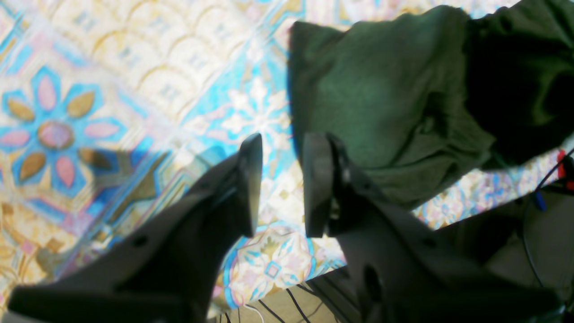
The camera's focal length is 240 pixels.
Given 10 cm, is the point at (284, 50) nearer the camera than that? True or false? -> False
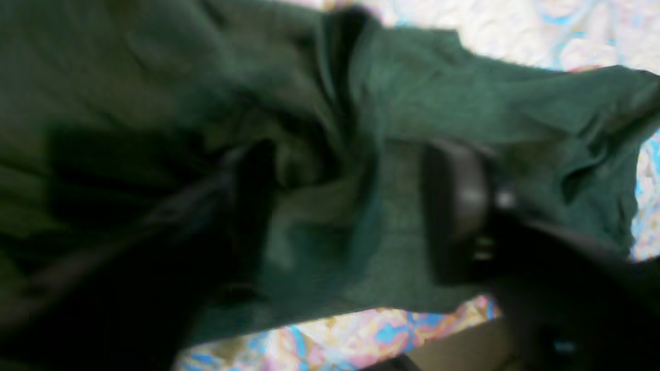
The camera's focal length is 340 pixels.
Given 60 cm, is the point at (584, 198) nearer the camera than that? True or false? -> True
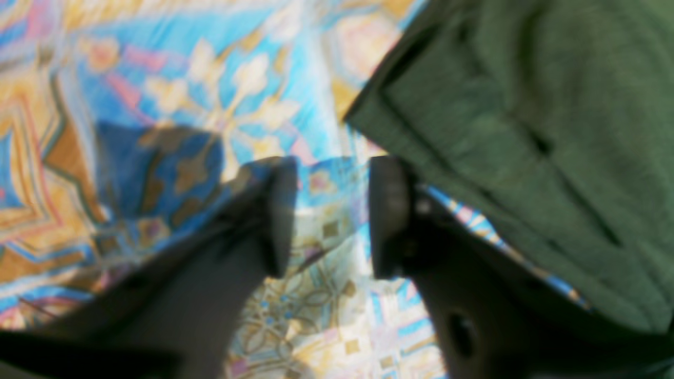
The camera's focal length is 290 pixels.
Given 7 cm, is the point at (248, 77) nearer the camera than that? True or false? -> False
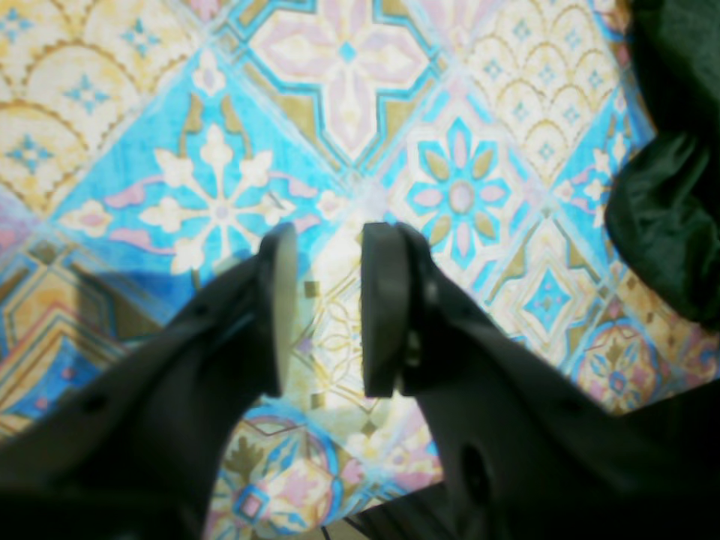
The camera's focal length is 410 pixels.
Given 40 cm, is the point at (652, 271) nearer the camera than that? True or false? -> True
